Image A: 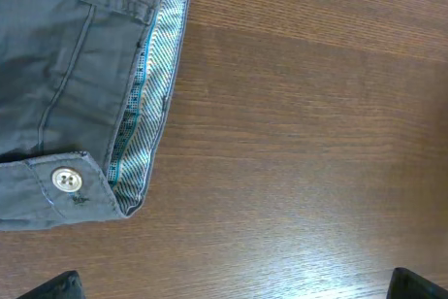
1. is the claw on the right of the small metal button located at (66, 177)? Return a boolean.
True
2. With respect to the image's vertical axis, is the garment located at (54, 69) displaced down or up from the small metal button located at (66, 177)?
up
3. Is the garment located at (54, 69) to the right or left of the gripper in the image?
left
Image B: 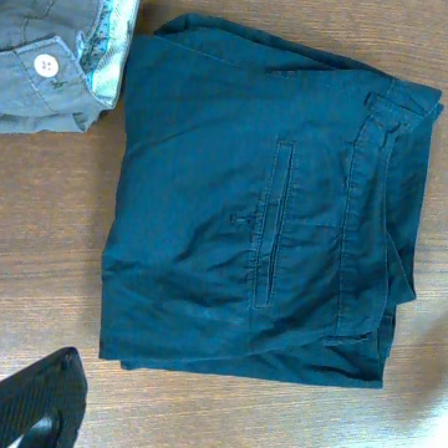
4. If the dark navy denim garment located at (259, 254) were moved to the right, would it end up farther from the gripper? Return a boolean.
False
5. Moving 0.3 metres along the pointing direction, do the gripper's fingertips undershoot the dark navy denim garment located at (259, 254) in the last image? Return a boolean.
False
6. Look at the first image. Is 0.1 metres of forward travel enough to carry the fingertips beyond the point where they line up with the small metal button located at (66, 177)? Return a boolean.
True
